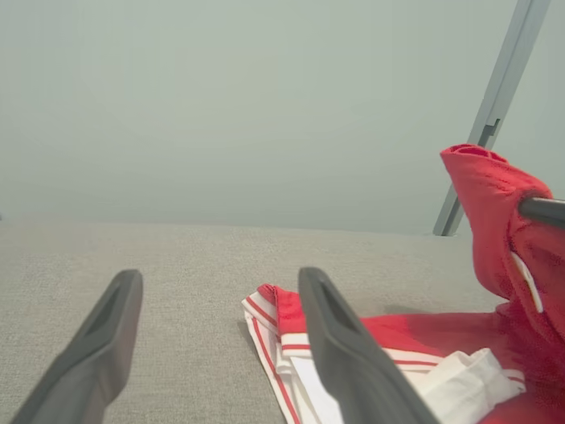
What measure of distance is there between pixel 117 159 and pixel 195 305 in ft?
1.790

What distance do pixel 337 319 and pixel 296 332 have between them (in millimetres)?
191

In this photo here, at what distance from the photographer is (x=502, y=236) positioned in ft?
0.933

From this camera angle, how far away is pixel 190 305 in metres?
0.326

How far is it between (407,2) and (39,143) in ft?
2.454

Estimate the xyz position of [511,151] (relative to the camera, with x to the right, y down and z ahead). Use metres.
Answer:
(0.508, -0.131, 0.962)

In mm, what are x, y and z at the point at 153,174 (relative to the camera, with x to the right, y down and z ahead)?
(-266, -77, 797)

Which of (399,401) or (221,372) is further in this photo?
(221,372)

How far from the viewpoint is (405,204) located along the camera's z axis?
0.949 metres

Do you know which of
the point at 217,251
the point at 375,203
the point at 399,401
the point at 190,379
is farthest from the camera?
the point at 375,203

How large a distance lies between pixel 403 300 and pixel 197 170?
542 millimetres

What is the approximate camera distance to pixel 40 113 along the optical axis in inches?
27.93

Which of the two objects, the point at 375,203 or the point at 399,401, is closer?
the point at 399,401

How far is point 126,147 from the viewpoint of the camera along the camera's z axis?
30.19 inches

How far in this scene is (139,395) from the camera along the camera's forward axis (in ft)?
0.755

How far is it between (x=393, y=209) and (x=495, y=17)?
1.367 feet

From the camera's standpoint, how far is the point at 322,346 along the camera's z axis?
82mm

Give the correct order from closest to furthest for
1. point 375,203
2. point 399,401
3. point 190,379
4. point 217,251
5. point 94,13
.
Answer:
point 399,401 → point 190,379 → point 217,251 → point 94,13 → point 375,203

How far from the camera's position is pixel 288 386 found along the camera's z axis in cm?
25.9

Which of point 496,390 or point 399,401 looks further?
point 496,390

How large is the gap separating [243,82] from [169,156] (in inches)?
8.08

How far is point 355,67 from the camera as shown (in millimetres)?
817

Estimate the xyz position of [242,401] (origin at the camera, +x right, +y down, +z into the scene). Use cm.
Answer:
(-2.6, 12.3, 24.3)
